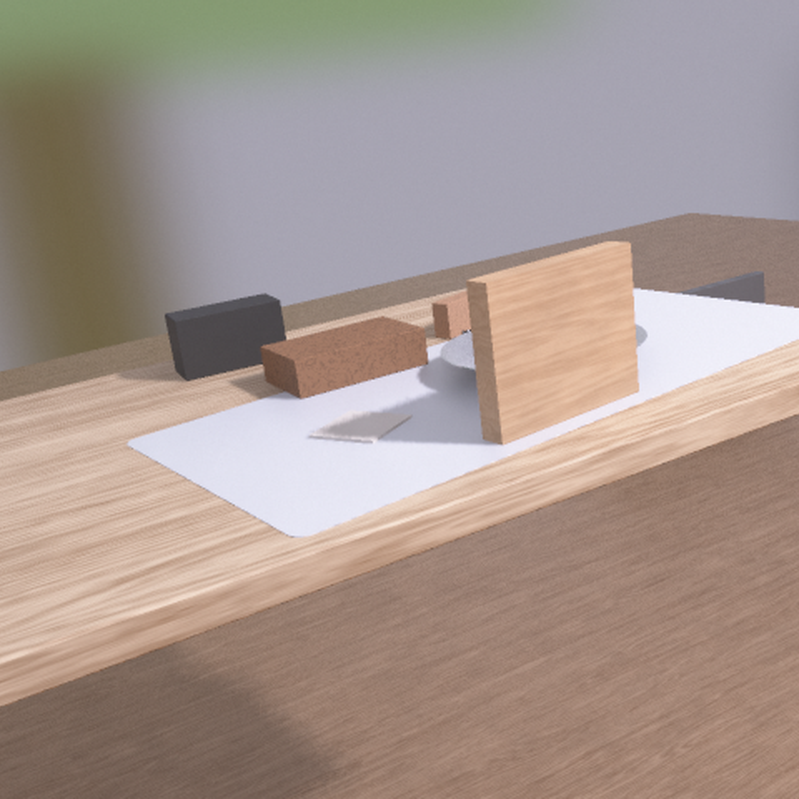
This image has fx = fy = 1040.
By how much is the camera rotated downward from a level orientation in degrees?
17°

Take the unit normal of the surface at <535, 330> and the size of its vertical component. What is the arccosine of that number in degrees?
90°

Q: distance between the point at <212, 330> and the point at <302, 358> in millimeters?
166 mm

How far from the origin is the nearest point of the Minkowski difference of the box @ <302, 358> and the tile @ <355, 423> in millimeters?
76 mm

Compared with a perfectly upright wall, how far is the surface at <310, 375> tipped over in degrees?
0°

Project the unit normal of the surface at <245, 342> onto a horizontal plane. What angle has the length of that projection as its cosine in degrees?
0°

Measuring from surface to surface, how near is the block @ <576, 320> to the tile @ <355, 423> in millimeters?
85 mm

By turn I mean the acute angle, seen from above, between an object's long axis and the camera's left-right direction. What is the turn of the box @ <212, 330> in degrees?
24°

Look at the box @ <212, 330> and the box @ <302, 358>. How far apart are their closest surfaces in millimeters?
71 mm

